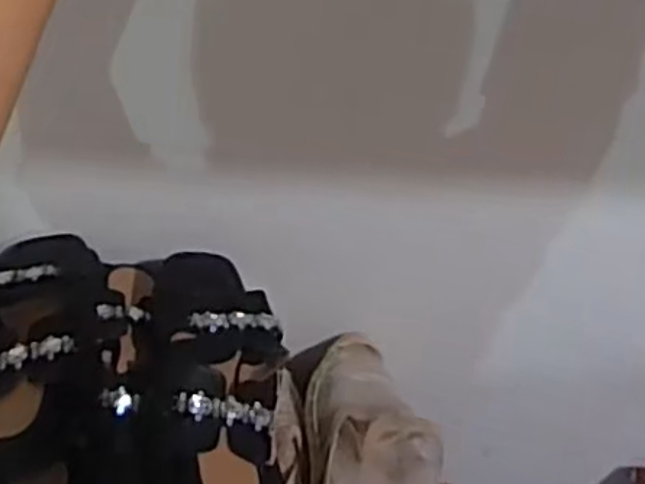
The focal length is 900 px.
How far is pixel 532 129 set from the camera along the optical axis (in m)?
0.776

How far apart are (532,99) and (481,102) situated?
4.1 cm

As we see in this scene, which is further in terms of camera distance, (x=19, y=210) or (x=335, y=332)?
(x=335, y=332)

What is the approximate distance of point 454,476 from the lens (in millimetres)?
1067

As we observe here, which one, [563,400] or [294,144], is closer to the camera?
[294,144]

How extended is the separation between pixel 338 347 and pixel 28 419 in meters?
0.345

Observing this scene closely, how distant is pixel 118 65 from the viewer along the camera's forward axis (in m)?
0.705

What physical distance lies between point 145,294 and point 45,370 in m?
0.155

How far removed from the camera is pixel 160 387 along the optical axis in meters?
0.685

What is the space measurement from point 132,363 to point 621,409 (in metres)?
0.507

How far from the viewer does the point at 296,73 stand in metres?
0.722

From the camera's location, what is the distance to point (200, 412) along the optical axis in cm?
66.2

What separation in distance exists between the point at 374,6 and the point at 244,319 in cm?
26.8

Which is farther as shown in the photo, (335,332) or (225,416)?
(335,332)

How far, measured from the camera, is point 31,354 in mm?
649

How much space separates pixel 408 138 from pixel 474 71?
7.7 cm

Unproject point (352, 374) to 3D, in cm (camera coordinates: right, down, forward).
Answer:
(2.7, 12.3, 83.7)

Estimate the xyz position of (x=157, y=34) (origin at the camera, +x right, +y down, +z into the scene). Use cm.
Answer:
(-12.8, -16.1, 68.4)

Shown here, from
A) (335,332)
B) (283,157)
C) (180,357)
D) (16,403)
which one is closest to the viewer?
(16,403)

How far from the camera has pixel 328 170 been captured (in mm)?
785

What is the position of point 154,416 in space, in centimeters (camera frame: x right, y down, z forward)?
(-13.1, 13.6, 68.5)

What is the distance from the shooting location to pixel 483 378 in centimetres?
101.8

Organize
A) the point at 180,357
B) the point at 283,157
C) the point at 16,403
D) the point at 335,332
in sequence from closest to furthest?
the point at 16,403 < the point at 180,357 < the point at 283,157 < the point at 335,332
